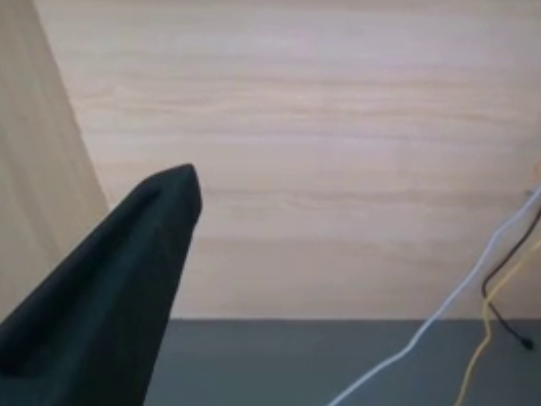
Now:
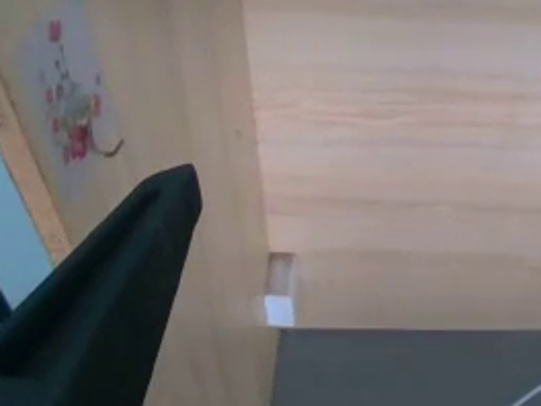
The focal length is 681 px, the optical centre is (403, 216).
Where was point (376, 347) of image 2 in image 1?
[243, 331]
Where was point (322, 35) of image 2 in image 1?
[114, 21]
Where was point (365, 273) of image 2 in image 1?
[221, 257]
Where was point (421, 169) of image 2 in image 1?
[248, 153]
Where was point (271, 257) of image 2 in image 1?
hidden
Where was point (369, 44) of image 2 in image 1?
[163, 29]
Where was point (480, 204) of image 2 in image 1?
[317, 188]
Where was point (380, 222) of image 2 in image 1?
[222, 206]
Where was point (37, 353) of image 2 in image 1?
on the gripper
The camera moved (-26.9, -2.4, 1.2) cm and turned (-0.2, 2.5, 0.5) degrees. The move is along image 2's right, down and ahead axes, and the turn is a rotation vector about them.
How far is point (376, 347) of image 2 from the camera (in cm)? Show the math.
Match in image 1: (243, 331)
Lens distortion: small
With the camera's turn undone = (243, 331) rotated by (0.2, -2.5, -0.5) degrees = (212, 331)
Parallax in x = 212 - 376 = -164 px
Pixels from centre = 212 - 403 = -191 px
Depth = (focal length * move right - pixels from centre * move ahead) / parallax = (681 * (-26.9) - (-191) * 1.2) / (-164) = (-18318.9 - (-229.2)) / (-164) = -18089.7 / (-164) = 110.3 cm
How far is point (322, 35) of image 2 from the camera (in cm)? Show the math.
Match in image 1: (114, 21)
Lens distortion: small
With the camera's turn undone = (114, 21) rotated by (0.2, -2.5, -0.5) degrees = (76, 17)
Parallax in x = 76 - 322 = -246 px
Pixels from centre = 76 - 403 = -327 px
Depth = (focal length * move right - pixels from centre * move ahead) / parallax = (681 * (-26.9) - (-327) * 1.2) / (-246) = (-18318.9 - (-392.4)) / (-246) = -17926.5 / (-246) = 72.9 cm
